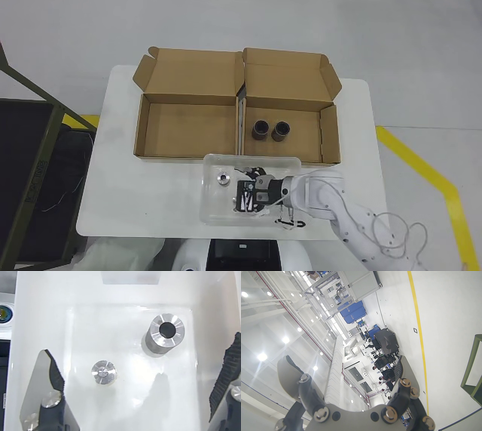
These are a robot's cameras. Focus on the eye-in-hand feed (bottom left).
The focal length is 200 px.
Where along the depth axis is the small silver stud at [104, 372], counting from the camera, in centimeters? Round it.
19 cm.

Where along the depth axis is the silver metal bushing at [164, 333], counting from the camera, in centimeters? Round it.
21 cm.

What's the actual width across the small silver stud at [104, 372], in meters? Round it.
roughly 0.02 m

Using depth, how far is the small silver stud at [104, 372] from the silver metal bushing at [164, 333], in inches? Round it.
My estimate is 3 in.

